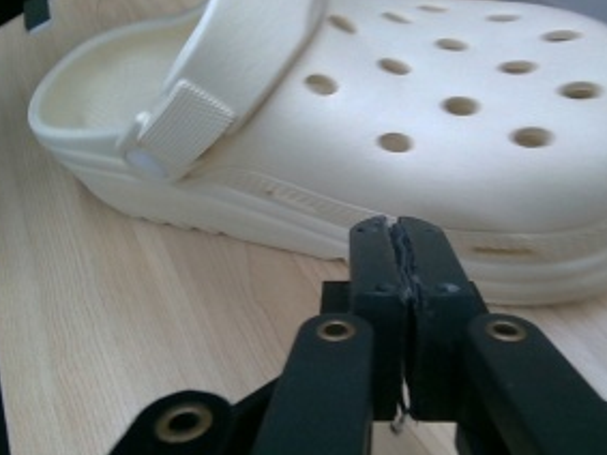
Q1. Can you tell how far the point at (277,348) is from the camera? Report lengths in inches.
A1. The camera is 7.1in from the point at (277,348).

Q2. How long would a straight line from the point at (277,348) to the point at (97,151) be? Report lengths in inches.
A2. 4.2in or so.

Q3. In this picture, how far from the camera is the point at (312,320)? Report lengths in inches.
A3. 2.9in from the camera.

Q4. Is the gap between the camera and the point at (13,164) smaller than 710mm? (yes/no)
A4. Yes

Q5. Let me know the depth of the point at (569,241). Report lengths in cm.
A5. Approximately 12.7cm.

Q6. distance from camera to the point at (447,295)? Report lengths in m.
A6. Depth: 0.074m.

